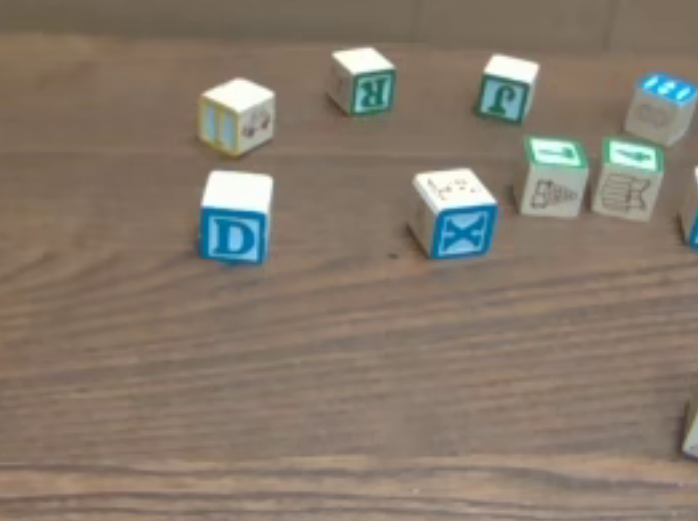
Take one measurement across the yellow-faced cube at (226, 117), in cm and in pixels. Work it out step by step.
Physical size ≈ 4.1 cm
Opposite edges: (199, 117), (274, 117)
Size in pixels = 274 - 199 = 75 px
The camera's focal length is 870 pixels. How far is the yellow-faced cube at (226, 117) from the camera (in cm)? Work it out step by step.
Depth = focal length · physical size / size in pixels = 870 · 4.1 / 75 = 47.6 cm
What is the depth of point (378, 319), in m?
0.369
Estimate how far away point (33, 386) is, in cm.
32.3
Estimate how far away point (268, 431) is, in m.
0.313
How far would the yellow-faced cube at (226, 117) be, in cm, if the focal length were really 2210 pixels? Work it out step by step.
Depth = focal length · physical size / size in pixels = 2210 · 4.1 / 75 = 120.8 cm
